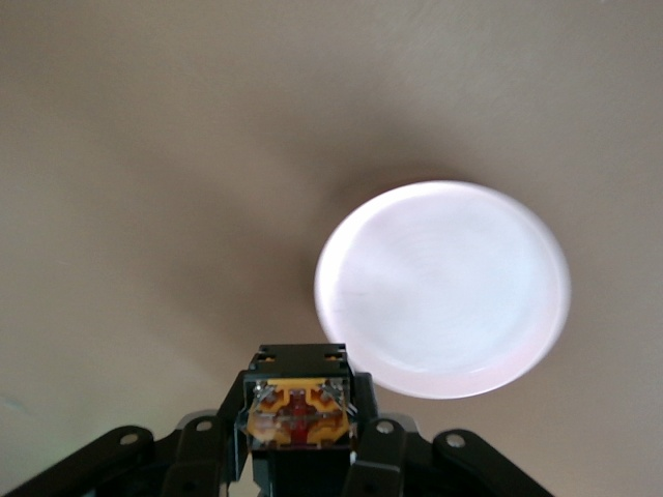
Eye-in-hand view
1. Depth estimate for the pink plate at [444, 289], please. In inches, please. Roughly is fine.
Around 13 inches.
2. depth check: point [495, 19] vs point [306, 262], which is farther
Point [306, 262] is deeper.
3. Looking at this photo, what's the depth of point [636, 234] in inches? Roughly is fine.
Close to 11 inches.
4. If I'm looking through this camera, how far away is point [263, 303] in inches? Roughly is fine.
Close to 14 inches.
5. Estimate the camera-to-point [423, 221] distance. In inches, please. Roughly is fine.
About 12 inches.
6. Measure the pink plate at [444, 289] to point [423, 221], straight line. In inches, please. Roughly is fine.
Just about 2 inches.
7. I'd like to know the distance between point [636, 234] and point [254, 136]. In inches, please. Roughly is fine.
Best guess: 11 inches.
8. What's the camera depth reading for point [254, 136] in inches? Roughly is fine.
The camera is 12 inches from point [254, 136].
